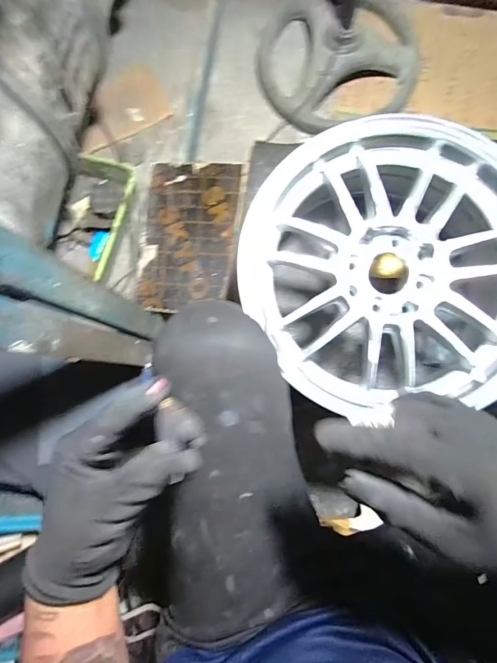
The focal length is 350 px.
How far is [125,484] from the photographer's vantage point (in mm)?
217

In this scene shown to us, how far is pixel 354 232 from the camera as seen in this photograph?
1.631 ft

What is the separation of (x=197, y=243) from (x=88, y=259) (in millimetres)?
349

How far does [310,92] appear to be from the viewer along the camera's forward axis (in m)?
0.876

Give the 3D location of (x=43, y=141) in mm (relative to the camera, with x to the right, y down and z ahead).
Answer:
(-310, -289, 553)

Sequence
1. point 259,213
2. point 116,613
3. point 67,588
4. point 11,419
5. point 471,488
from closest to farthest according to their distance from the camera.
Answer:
point 471,488 < point 67,588 < point 116,613 < point 259,213 < point 11,419

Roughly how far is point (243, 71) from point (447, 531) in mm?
1115

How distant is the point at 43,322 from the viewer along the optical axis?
0.371 m

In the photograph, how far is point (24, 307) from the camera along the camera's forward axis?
0.342 metres

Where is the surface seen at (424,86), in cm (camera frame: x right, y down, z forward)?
(45.9, -63.6, 90.5)

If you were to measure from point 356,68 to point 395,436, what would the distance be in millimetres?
1023

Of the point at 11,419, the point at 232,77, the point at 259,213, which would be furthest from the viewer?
the point at 232,77

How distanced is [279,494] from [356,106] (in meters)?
0.988

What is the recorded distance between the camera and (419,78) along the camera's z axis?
906mm

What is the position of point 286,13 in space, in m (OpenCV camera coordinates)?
(0.101, -0.837, 0.937)

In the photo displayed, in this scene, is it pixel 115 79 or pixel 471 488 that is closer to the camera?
pixel 471 488

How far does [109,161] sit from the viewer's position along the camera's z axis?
2.714 ft

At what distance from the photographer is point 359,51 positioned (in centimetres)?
86.6

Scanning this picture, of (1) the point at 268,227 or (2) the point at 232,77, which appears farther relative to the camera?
(2) the point at 232,77

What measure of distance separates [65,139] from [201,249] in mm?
280

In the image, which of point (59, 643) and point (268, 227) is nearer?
point (59, 643)

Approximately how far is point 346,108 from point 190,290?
0.675m

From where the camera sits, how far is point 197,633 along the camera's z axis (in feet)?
1.198
